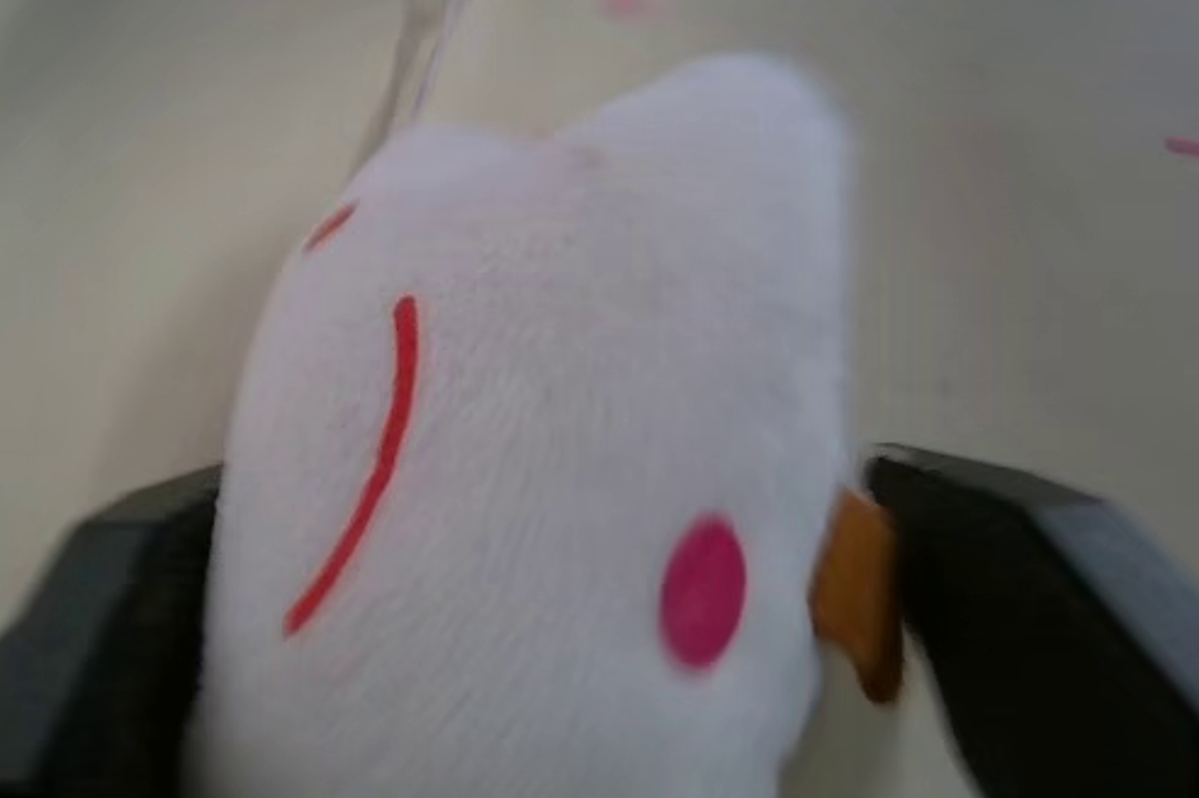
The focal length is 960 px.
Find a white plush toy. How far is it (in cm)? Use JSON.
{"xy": [528, 509], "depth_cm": 7.1}
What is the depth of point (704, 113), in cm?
8.9
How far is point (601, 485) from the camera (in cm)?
7.3
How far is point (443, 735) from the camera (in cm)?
6.4
